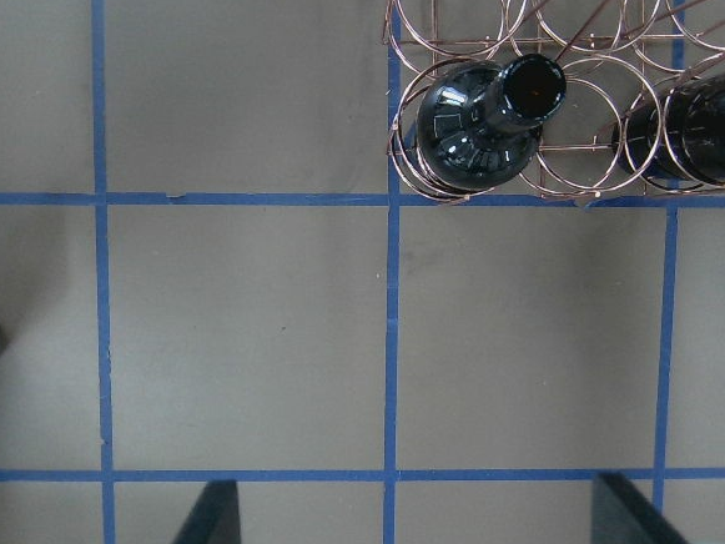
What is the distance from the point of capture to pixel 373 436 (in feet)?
1.640

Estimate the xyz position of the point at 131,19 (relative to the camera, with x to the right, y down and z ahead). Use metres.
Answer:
(-0.188, -0.206, 0.473)

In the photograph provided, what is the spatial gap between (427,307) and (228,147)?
213 millimetres

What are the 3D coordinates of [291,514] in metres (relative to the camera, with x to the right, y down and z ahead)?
(-0.062, 0.212, 0.505)

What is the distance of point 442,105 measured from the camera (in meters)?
0.313

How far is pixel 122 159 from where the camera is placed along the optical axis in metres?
0.482

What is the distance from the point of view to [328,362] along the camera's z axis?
0.495 meters

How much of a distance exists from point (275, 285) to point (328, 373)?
8.9 centimetres

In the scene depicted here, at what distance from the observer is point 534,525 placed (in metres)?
0.507

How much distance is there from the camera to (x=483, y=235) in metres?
0.487

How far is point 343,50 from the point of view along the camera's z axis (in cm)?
47.5

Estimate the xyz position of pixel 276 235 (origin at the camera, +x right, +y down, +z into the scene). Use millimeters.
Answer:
(-72, -31, 487)

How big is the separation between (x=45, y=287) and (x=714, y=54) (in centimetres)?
59.7

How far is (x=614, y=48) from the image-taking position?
0.460 metres

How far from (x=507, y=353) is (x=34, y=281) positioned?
0.406 metres

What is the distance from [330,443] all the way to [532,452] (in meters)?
0.177

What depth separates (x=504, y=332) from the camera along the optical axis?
0.493m

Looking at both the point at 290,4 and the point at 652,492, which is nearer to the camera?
the point at 290,4

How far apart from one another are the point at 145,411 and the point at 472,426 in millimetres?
282
